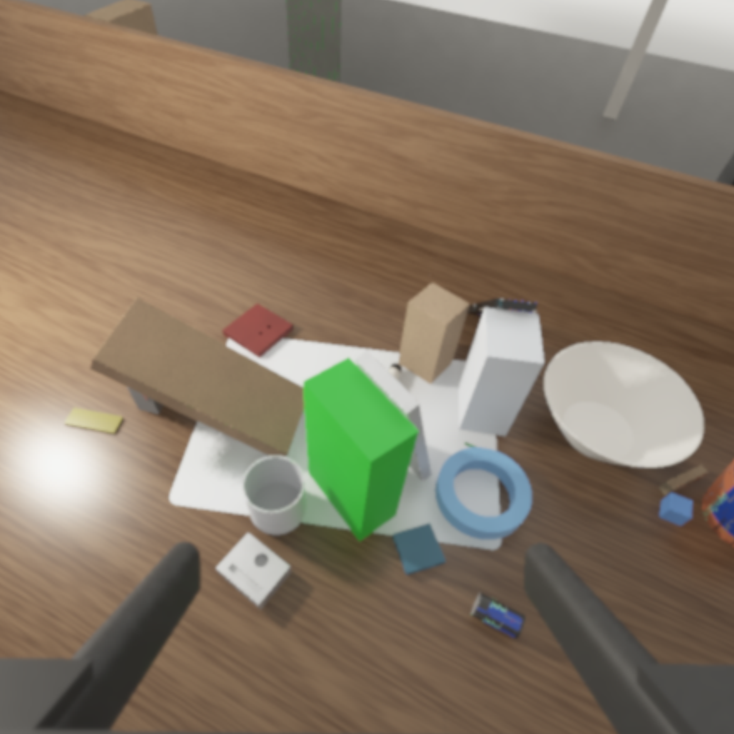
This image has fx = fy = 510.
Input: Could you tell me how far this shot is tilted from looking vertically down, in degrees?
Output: ~40 deg.
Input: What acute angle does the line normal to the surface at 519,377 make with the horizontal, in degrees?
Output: ~0 deg.
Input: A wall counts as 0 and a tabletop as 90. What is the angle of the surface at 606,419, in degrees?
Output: ~90 deg.
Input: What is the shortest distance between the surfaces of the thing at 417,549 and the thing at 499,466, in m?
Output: ~0.02 meters.
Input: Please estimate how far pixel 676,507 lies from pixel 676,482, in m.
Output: ~0.04 meters.
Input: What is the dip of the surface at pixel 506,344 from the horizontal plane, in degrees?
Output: ~0 deg.
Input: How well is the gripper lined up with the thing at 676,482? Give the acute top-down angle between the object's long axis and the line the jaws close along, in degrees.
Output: ~24 deg.
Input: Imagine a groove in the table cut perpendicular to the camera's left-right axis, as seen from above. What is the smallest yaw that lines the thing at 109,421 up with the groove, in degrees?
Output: ~85 deg.
